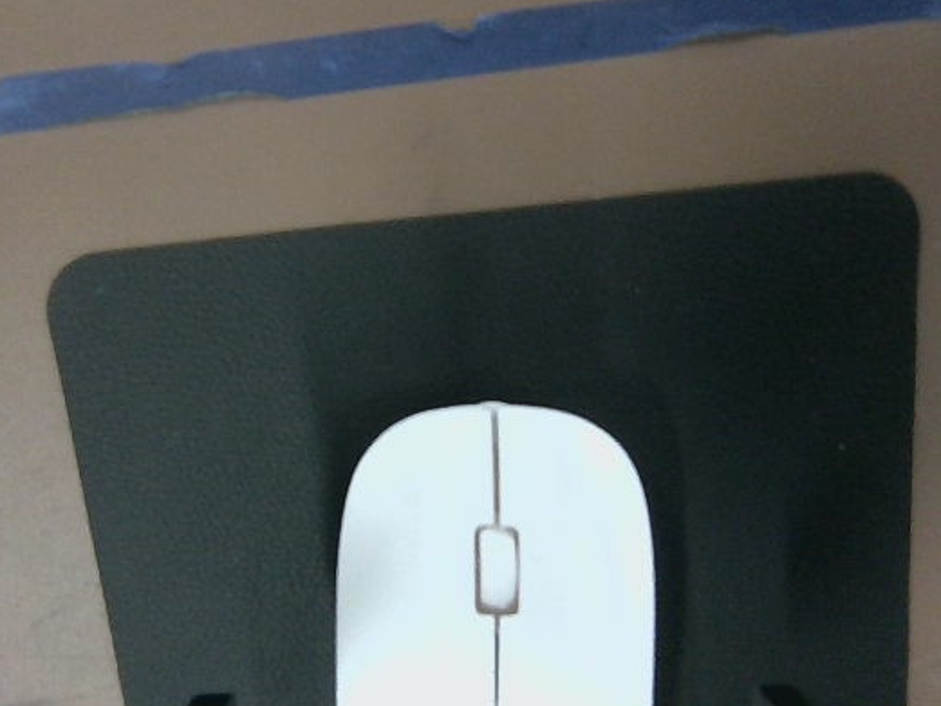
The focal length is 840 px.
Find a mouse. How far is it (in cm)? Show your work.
Pixel: (497, 594)
Edges: (336, 621), (652, 621)
Apparent size = 652 - 336 = 316 px
Real size: about 5.7 cm
Distance = focal length * real size / apparent size = 840 * 5.7 / 316 = 15.2 cm
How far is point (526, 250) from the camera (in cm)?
15.7
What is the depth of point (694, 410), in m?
0.163
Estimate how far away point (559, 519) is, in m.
0.150
